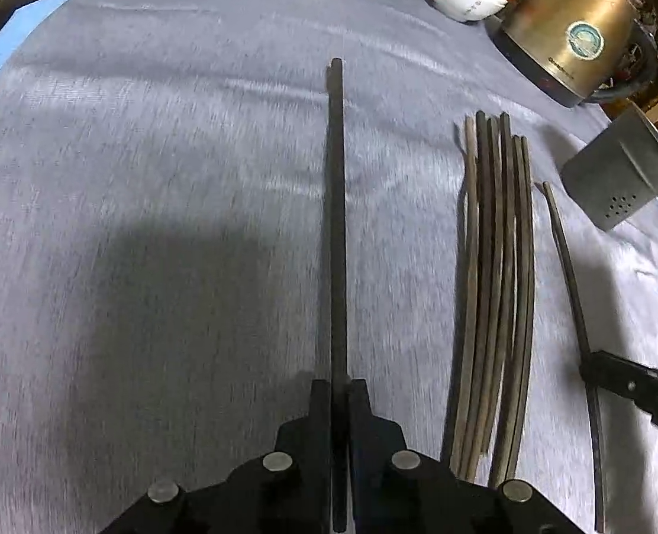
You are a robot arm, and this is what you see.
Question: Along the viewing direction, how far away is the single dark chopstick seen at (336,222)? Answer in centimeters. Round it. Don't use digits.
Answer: Sixteen centimetres.

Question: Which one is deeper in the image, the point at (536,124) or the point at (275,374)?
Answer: The point at (536,124).

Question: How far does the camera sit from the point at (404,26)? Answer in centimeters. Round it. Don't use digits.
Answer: Thirty centimetres.

